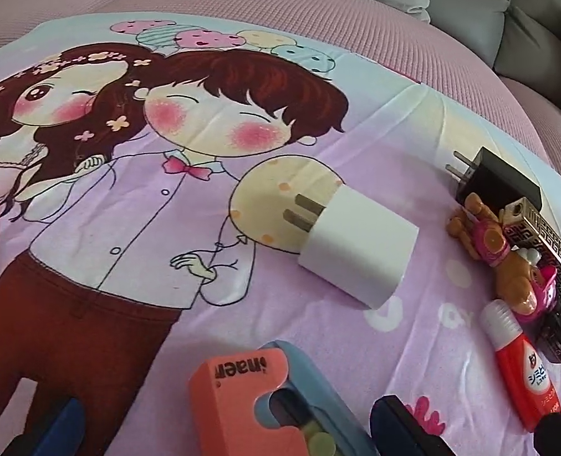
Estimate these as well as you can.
Prompt: Camera-wise, pixel (x=340, y=98) or pixel (x=162, y=148), which is closer? Format: JSON
Response: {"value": "pixel (x=162, y=148)"}

Prompt: Camera-wise, pixel (x=332, y=374) or pixel (x=192, y=18), which is closer? Format: JSON
Response: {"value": "pixel (x=332, y=374)"}

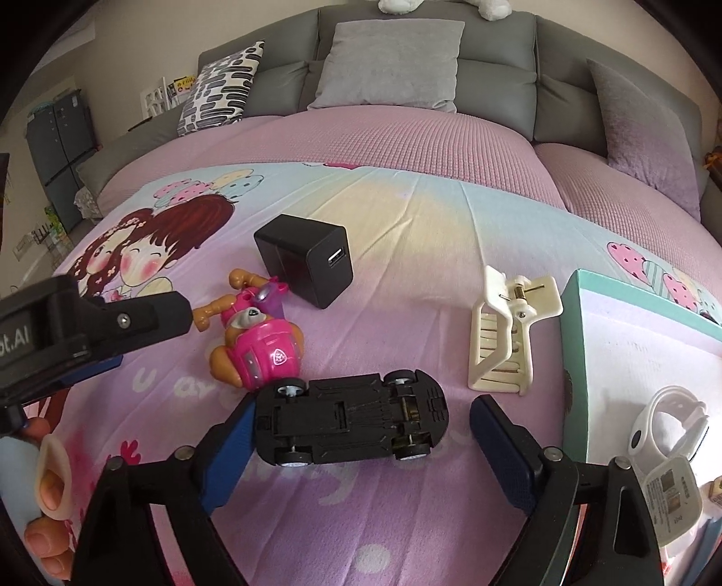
Prompt: Camera-wise, pixel (x=406, y=243) or pixel (x=494, y=98), which is closer? Format: JSON
Response: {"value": "pixel (x=406, y=243)"}

Prompt: Camera-wise, pixel (x=456, y=94) or pixel (x=589, y=212), which is closer? Format: JSON
Response: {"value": "pixel (x=589, y=212)"}

